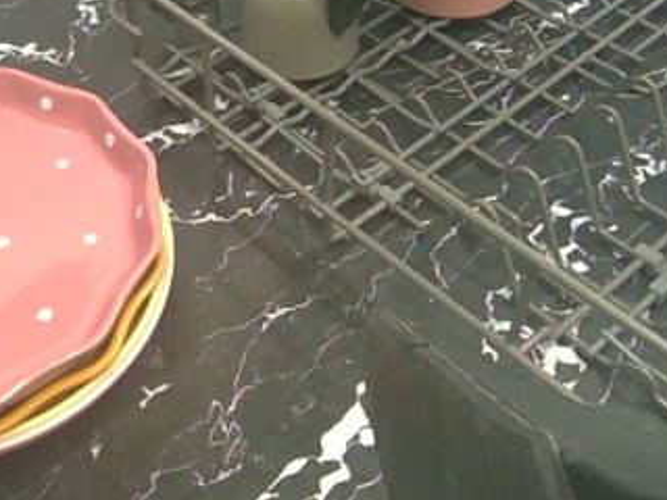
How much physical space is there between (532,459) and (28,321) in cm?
30.1

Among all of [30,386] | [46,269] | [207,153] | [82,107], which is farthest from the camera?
[207,153]

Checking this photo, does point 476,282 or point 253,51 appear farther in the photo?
point 253,51

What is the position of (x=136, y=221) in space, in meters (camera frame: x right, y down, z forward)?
(-0.086, -0.012, 0.388)

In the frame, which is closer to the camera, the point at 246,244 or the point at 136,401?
the point at 136,401

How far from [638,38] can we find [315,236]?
23.3 centimetres

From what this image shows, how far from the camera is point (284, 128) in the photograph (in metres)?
0.490

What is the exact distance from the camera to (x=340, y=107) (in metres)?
0.507

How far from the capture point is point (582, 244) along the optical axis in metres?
0.454

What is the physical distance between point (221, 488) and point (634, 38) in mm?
354

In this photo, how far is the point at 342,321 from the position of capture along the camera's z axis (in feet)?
1.377

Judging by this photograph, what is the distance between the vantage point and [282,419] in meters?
0.387

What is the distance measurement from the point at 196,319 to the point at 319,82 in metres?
0.170

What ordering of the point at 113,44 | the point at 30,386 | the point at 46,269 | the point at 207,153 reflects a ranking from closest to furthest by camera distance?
the point at 30,386, the point at 46,269, the point at 207,153, the point at 113,44

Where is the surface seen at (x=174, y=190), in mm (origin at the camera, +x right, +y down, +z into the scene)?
(-83, -31, 465)

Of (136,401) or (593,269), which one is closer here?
(136,401)

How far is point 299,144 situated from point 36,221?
0.508ft

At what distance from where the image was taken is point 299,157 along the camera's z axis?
484 mm

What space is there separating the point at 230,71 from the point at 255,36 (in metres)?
0.031

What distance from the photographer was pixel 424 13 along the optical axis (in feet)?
1.794

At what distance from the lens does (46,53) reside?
0.532 meters

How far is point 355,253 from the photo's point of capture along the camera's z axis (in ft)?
1.462

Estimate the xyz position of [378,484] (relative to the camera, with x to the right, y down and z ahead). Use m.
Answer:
(0.016, 0.093, 0.373)
